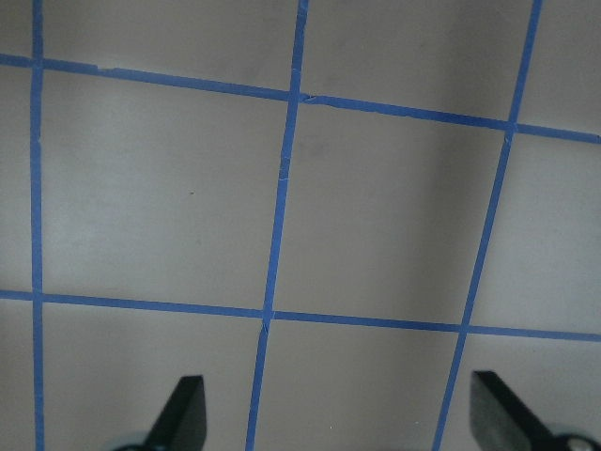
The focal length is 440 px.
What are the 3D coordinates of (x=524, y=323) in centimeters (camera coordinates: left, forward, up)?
(-27.0, 53.1, -11.9)

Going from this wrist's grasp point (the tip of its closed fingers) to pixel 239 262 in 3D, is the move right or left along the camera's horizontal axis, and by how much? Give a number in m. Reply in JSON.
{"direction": "left", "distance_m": 0.080}

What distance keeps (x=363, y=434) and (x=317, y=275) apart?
221 millimetres

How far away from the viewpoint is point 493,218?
494 mm

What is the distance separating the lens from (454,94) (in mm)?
456

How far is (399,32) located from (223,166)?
22.3 cm

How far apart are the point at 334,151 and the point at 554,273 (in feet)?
0.998

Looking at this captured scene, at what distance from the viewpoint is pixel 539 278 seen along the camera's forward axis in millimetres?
518

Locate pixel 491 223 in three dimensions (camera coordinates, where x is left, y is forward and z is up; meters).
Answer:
(-0.214, 0.495, 0.003)

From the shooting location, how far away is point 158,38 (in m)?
0.416

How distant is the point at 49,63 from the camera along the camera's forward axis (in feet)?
1.349

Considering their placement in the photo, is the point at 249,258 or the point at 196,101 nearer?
the point at 196,101

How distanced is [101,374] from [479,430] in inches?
18.25

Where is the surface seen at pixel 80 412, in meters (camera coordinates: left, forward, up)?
(0.255, 0.500, -0.215)

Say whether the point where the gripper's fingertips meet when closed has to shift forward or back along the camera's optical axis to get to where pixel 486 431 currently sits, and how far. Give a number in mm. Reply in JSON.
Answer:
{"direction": "back", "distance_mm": 28}

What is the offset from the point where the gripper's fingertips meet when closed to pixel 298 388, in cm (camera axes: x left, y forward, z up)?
(1.7, 36.0, -13.7)

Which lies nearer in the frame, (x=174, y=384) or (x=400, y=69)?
(x=400, y=69)

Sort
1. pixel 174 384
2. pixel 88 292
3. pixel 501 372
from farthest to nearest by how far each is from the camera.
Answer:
1. pixel 501 372
2. pixel 174 384
3. pixel 88 292

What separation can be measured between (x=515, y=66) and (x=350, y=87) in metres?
0.176

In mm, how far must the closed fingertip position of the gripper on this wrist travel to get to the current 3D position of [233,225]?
323

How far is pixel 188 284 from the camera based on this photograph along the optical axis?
0.476m

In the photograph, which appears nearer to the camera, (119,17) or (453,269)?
(119,17)

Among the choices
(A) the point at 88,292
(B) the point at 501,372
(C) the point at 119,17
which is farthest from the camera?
(B) the point at 501,372

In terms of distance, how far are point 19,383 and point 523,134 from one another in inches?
24.44

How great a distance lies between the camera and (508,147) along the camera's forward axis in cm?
47.6

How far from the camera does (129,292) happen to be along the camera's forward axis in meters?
0.472

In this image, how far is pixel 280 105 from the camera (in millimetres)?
442
